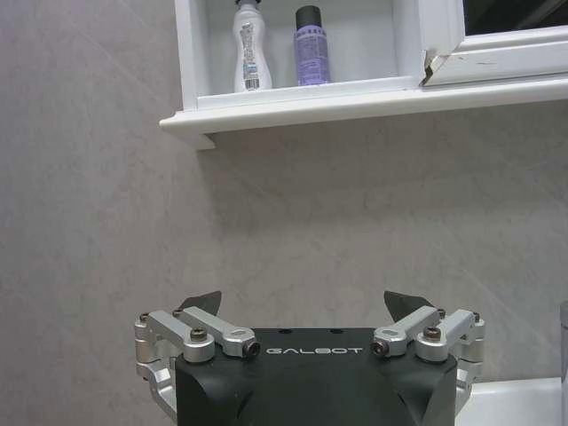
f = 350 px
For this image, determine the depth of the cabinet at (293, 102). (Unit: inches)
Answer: approximately 15.5 in
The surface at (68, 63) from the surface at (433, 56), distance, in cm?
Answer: approximately 52.0 cm
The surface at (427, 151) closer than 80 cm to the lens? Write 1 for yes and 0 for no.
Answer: 1
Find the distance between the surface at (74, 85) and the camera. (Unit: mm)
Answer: approximately 530 mm
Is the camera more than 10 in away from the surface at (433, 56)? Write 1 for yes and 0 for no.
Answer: 1
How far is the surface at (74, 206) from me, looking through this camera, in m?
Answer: approximately 0.532 m
